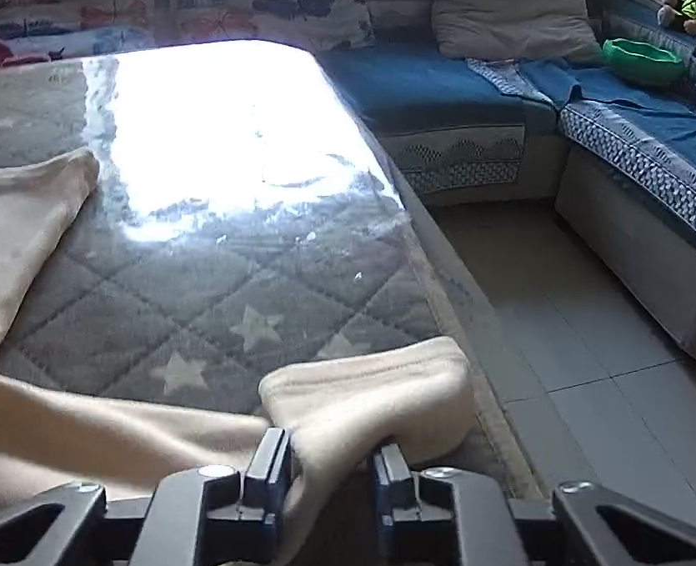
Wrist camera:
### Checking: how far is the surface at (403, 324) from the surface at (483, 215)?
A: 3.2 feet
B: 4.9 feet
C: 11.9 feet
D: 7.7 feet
B: 4.9 feet

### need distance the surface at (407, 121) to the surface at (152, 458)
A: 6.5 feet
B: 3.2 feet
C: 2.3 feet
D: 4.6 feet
D: 4.6 feet

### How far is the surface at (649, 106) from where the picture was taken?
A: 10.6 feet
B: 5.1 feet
B: 5.1 feet

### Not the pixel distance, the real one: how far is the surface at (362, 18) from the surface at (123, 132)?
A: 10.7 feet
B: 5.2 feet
B: 5.2 feet

